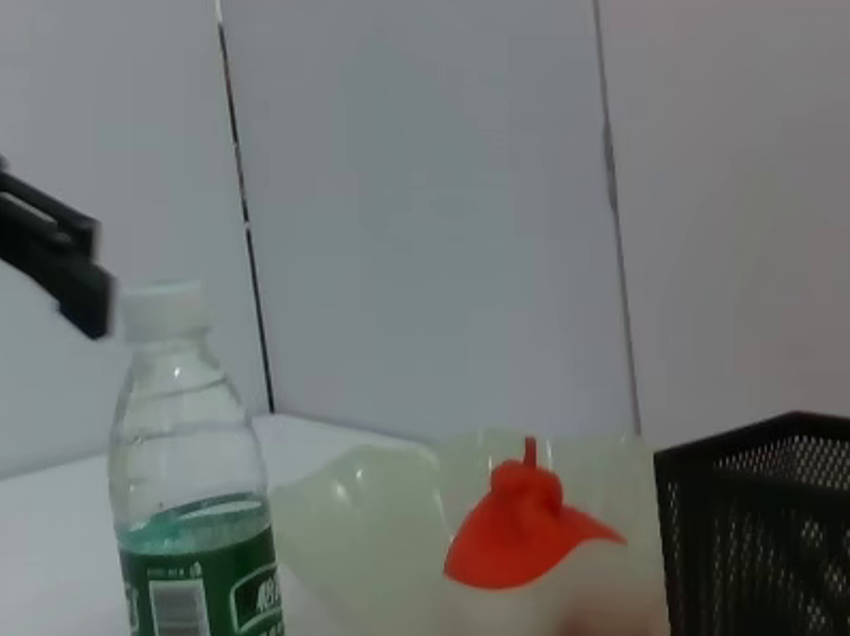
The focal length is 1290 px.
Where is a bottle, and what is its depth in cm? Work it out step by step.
Location: (189, 481)
Edges: (117, 532), (270, 514)
Size in the image = √((270 - 117)² + (532 - 514)²) = 154 px
True size ≈ 5.7 cm
Distance from the camera = focal length · true size / size in the image = 1290 · 5.7 / 154 = 47.7 cm
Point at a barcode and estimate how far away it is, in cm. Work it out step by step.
Location: (176, 602)
Edges: (154, 625), (207, 619)
Size in the image = √((207 - 154)² + (625 - 619)²) = 53 px
True size ≈ 2.0 cm
Distance from the camera = focal length · true size / size in the image = 1290 · 2.0 / 53 = 48.7 cm
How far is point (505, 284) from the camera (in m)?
0.822
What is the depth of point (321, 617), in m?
0.611
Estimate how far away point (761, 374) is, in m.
0.666
